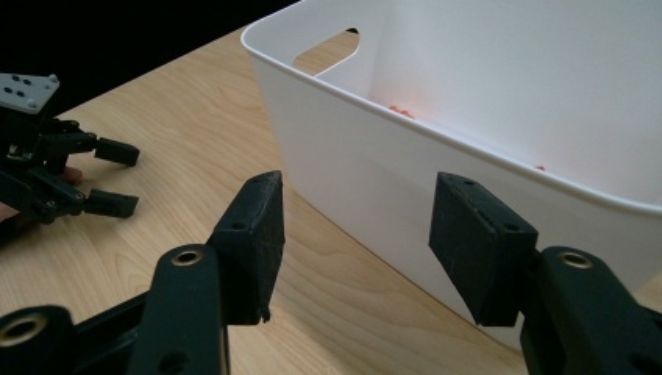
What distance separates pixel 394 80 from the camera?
35.0cm

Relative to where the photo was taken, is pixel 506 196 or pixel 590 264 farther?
pixel 506 196

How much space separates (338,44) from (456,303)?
445 millimetres

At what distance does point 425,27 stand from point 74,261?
1.239ft

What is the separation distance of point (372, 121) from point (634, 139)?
206mm

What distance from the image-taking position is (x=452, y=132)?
1.133 feet

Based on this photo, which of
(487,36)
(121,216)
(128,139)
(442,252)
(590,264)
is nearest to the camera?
(590,264)

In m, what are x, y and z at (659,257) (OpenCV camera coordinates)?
(0.107, 0.022, 0.109)

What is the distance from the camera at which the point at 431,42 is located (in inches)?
12.15

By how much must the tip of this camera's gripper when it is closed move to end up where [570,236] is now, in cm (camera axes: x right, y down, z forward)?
(7.5, 0.9, 0.5)

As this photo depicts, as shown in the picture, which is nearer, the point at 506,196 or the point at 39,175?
the point at 506,196

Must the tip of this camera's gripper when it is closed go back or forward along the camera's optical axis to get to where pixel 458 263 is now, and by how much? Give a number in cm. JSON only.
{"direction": "back", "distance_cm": 2.2}

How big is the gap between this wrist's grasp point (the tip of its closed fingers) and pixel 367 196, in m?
0.09

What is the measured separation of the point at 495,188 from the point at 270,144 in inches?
11.32

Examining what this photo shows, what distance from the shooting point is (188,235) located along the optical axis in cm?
30.5

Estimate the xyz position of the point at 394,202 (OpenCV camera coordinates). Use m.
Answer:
(0.036, 0.008, 0.187)

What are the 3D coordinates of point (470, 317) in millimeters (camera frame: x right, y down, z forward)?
(90, 82, 214)

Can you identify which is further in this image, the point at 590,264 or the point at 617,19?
the point at 617,19

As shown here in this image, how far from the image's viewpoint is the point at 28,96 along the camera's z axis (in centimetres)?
26.4

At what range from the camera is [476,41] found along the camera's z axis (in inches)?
11.00

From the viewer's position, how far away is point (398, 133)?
147 millimetres

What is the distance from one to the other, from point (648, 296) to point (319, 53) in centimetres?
46.6

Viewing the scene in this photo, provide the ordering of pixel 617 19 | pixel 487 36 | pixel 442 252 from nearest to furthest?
pixel 442 252, pixel 617 19, pixel 487 36

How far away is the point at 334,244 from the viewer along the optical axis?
279 millimetres

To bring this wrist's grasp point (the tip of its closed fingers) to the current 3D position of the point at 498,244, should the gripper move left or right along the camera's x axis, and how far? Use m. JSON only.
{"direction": "right", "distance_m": 0.028}

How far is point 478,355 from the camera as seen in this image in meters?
0.21

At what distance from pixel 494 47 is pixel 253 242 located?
278 millimetres
